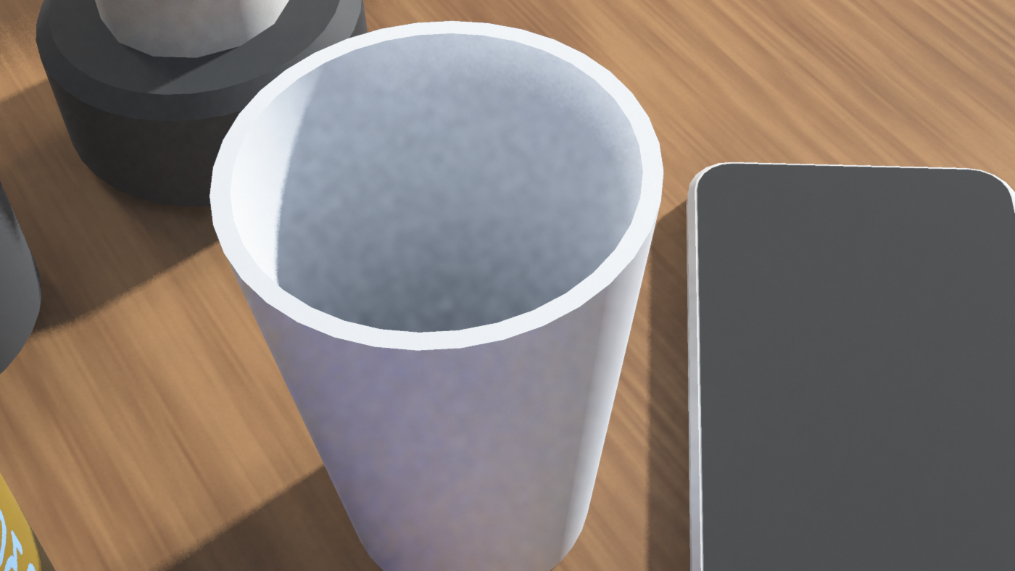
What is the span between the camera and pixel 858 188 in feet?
1.06

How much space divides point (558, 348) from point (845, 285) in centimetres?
12.0

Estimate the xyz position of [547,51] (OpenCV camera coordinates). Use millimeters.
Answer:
(6, -37, 232)

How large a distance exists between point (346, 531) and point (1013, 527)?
0.12m

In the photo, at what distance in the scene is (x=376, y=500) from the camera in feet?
0.80

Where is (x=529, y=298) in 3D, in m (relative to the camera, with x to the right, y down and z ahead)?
(0.004, 0.003, 0.272)

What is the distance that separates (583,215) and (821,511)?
0.07 meters

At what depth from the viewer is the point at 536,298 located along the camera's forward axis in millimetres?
271

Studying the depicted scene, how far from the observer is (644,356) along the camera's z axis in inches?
12.05

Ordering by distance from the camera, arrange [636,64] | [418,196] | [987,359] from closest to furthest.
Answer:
[418,196] < [987,359] < [636,64]

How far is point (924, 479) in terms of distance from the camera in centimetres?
27.5

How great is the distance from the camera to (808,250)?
312 mm

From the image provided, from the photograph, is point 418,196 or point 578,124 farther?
point 418,196

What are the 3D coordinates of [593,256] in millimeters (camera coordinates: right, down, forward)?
(15, -5, 249)

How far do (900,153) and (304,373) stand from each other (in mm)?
181

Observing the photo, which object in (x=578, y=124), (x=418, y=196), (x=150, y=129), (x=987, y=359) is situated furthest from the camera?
(x=150, y=129)

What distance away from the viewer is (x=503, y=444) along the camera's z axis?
0.725 ft

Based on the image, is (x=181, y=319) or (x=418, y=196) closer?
(x=418, y=196)

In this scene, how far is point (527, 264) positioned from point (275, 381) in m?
0.07

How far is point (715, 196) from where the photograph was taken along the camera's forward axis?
323 mm

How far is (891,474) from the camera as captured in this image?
27.6cm

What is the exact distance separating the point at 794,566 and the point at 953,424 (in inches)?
1.81

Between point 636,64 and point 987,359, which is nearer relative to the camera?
point 987,359
